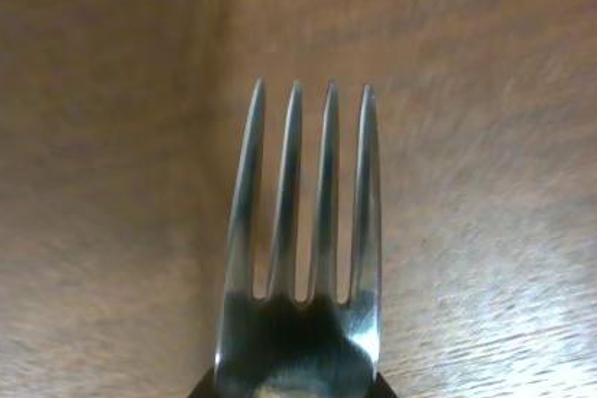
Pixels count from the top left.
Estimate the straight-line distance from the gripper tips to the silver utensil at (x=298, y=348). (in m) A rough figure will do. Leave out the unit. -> 0.02
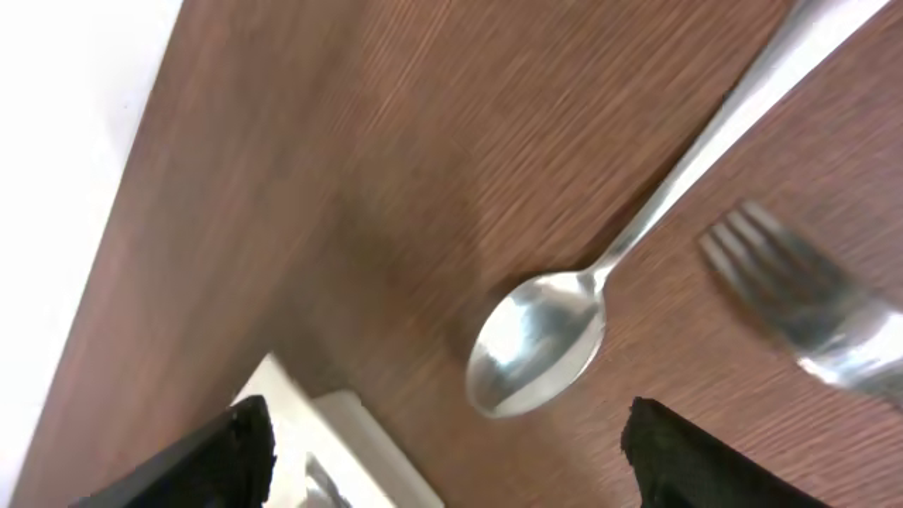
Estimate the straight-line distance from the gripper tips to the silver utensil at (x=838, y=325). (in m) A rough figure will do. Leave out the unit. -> 0.13
